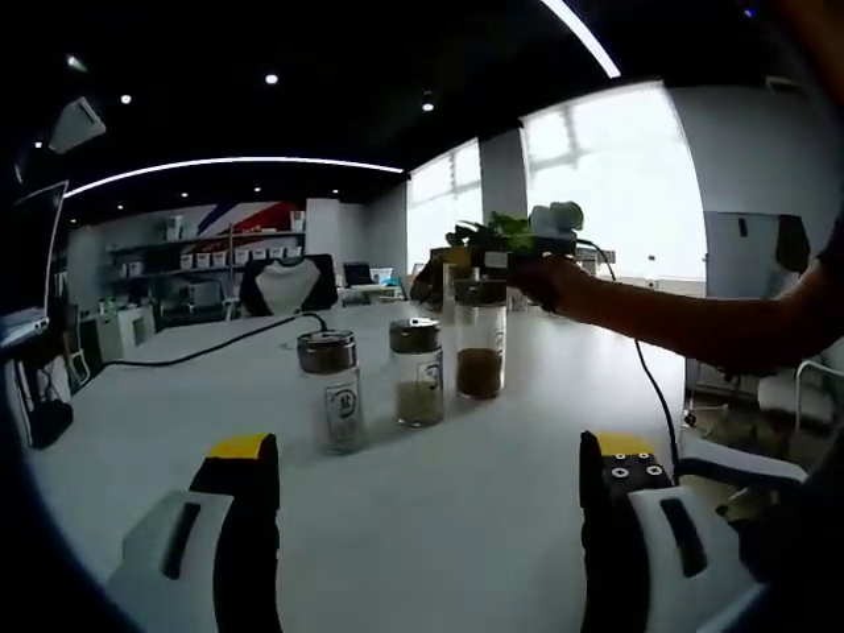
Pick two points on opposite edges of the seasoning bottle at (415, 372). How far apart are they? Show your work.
True size ≈ 3.9 cm
Opposite edges: (393, 374), (440, 370)
Apparent size = √((440 − 393)² + (374 − 370)²) = 47 px
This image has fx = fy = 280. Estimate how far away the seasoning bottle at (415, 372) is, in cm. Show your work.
Distance from the camera = focal length × true size ÷ apparent size = 280 × 3.9 ÷ 47 = 23.2 cm
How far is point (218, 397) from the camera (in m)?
0.247
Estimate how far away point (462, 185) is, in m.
3.273
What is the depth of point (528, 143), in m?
2.389
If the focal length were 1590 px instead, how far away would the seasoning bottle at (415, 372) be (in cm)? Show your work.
Distance from the camera = focal length × true size ÷ apparent size = 1590 × 3.9 ÷ 47 = 131.9 cm
